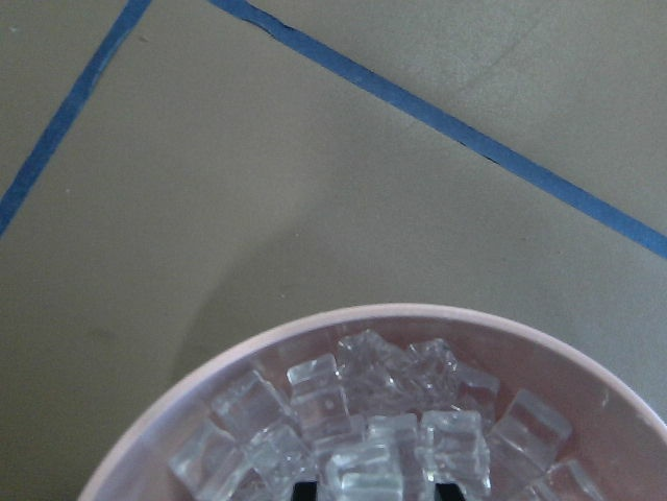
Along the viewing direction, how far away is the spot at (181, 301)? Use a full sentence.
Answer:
In this image, the depth of the spot at (181, 301) is roughly 231 mm.
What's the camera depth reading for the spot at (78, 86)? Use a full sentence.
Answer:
In this image, the depth of the spot at (78, 86) is roughly 236 mm.
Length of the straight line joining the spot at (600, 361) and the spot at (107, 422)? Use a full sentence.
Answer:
The real-world distance between the spot at (600, 361) and the spot at (107, 422) is approximately 239 mm.
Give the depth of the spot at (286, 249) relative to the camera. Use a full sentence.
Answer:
From the lens, the spot at (286, 249) is about 235 mm away.
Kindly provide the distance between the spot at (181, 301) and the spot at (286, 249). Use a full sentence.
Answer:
Measured in 3D, the distance from the spot at (181, 301) to the spot at (286, 249) is 55 mm.
